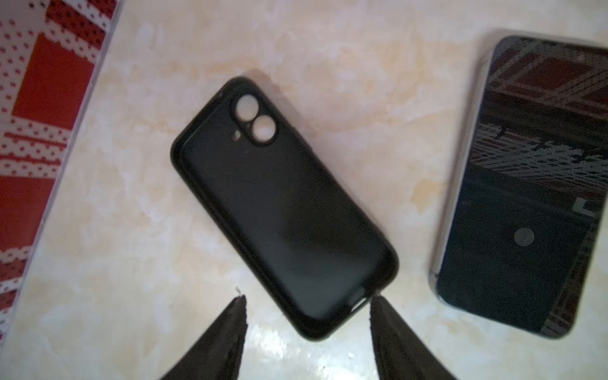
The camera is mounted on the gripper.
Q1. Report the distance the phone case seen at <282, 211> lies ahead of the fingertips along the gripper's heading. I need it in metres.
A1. 0.053 metres

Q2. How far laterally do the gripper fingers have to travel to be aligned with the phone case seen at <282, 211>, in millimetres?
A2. left by 14 millimetres

